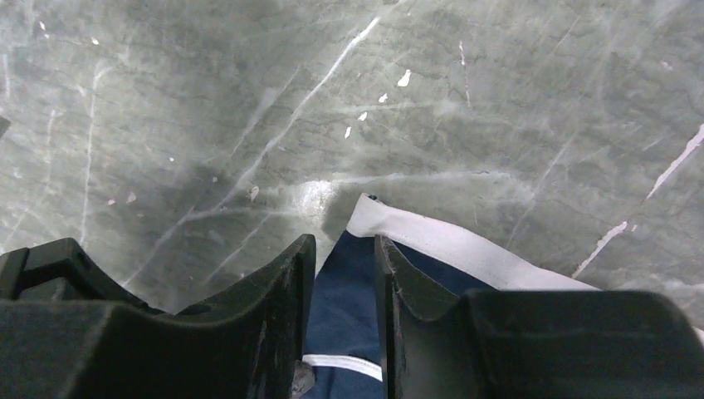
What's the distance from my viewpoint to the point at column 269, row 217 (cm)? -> 17 centimetres
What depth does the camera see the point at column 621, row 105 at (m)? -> 0.13 metres
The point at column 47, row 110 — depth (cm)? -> 17 centimetres
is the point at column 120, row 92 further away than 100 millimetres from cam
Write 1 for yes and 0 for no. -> 1
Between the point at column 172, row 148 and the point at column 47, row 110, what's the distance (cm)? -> 7 centimetres
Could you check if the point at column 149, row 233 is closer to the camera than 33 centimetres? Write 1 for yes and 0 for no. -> 1
